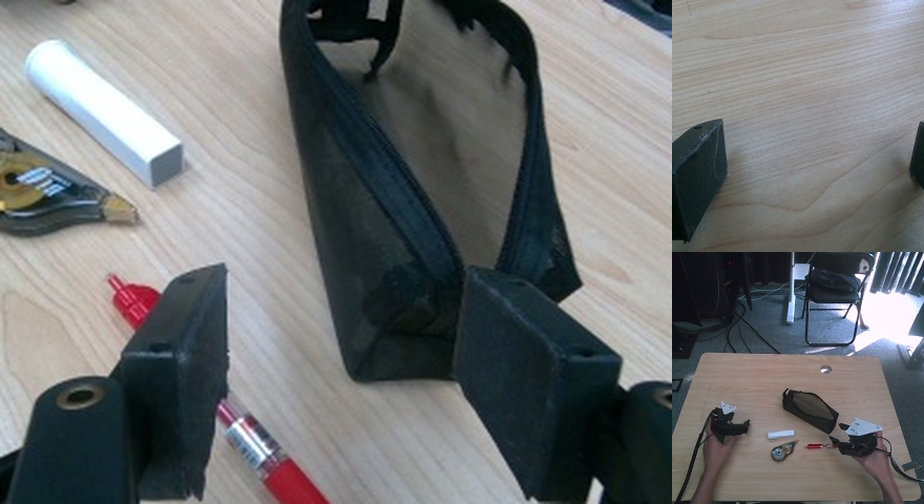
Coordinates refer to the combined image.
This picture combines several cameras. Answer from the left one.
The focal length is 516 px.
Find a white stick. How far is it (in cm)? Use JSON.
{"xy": [105, 112], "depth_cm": 22.7}
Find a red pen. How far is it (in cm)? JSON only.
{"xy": [265, 455], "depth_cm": 16.0}
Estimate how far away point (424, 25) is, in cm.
25.3
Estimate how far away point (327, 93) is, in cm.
16.1
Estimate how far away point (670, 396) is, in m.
0.067
